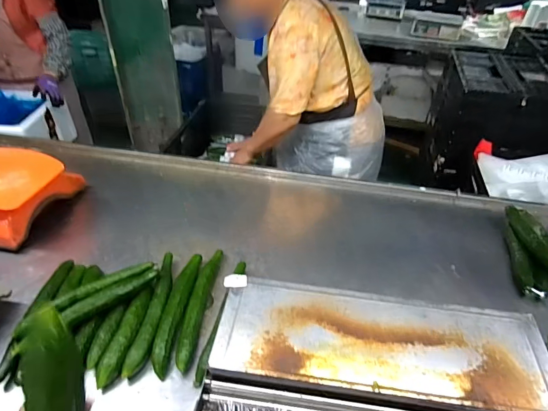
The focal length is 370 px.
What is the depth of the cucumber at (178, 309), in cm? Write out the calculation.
Opposite edges: (195, 254), (157, 376)
Real size ≈ 26.9 cm
Size in the image = sqrt((195 - 157)^2 + (376 - 254)^2) = 128 px
Depth = focal length * real size / size in the image = 370 * 26.9 / 128 = 77.8 cm
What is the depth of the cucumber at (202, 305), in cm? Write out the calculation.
Opposite edges: (216, 250), (181, 373)
Real size ≈ 27.2 cm
Size in the image = sqrt((216 - 181)^2 + (373 - 250)^2) = 128 px
Depth = focal length * real size / size in the image = 370 * 27.2 / 128 = 78.6 cm
